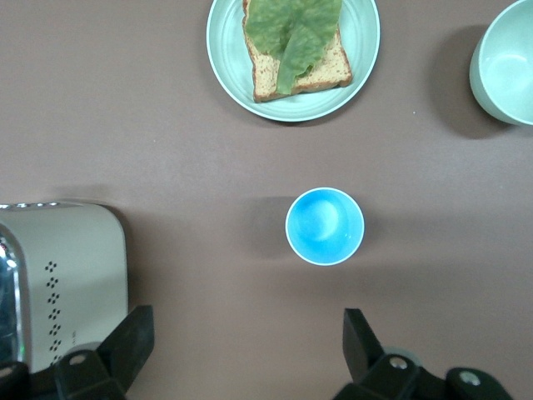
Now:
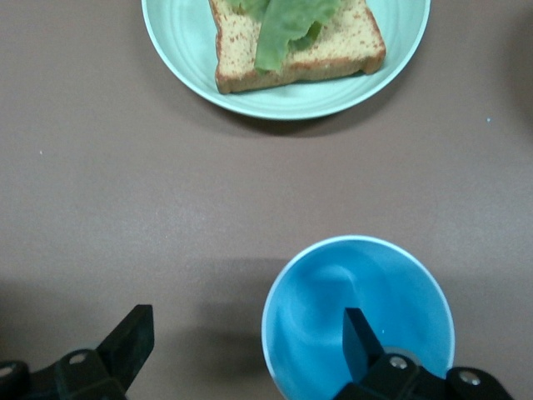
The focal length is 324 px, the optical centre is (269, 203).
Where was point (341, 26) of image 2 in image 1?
[326, 60]
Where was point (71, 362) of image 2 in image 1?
on the gripper
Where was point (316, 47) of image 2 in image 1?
[310, 75]
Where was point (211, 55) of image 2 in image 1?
[249, 77]
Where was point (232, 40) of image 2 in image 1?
[262, 72]
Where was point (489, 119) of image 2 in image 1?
[414, 112]
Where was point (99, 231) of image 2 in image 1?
[193, 184]
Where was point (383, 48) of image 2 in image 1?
[350, 74]
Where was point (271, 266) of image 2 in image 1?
[287, 200]
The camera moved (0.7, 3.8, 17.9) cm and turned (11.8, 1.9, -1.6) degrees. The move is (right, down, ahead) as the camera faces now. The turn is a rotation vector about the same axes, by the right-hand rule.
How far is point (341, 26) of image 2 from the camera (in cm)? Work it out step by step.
Same point in image 1: (326, 60)
Lens distortion: small
With the camera's turn undone = (326, 60) rotated by (-11.8, -1.9, 1.6) degrees = (314, 136)
Shift in y = 136 − 26 = 110 px
Pixels from centre = 136 − 203 = -67 px
Depth = (focal length × move down − pixels from centre × move ahead) ÷ shift = (324 × 3.8 − (-67) × 17.9) ÷ 110 = (1231.2 − (-1199.3)) ÷ 110 = 2430.5 ÷ 110 = 22.1 cm
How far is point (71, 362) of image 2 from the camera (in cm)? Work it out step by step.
Same point in image 1: it moves with the camera, so can't triangulate
Estimated depth ≈ 10.4 cm
